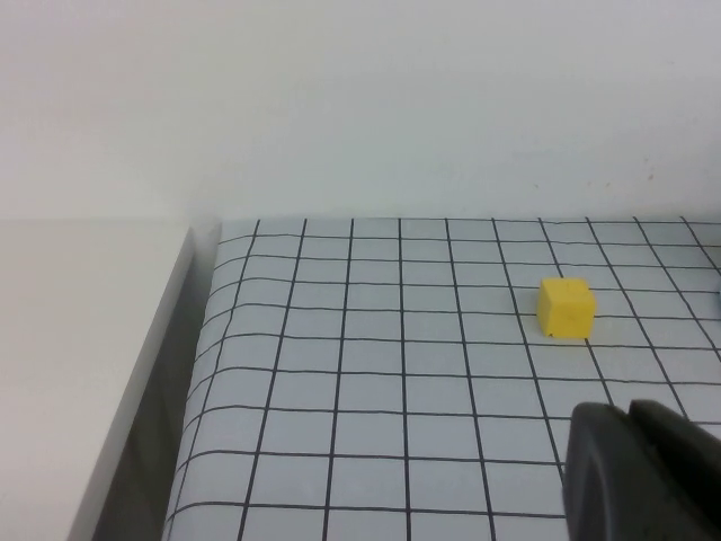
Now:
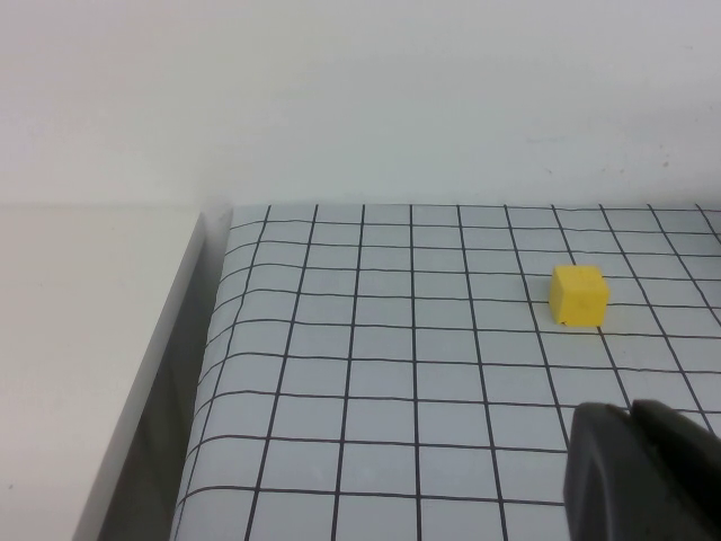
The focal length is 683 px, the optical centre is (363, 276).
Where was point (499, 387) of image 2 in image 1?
[488, 399]
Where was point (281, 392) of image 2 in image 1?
[270, 407]
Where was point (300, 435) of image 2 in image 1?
[289, 450]
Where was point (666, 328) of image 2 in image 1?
[653, 340]
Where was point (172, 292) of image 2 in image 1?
[161, 307]
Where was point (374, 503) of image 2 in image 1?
[364, 517]
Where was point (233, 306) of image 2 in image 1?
[222, 320]
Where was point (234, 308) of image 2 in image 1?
[223, 322]
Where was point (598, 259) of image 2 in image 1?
[585, 272]
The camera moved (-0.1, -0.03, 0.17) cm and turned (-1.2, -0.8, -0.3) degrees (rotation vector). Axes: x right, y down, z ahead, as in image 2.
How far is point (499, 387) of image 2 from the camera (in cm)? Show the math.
In image 1: (488, 399)
Lens distortion: small
With the camera's turn undone = (488, 399) rotated by (1.2, 0.8, 0.3) degrees = (497, 385)
Disparity in x = 497 - 499 = -2 px, too small to triangulate
Depth by eye: about 46.4 cm
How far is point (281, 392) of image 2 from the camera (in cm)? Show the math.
In image 1: (270, 407)
Lens distortion: small
With the camera's turn undone = (270, 407) rotated by (1.2, 0.8, 0.3) degrees = (279, 392)
Disparity in x = 279 - 281 = -2 px, too small to triangulate
Depth by eye: about 46.2 cm
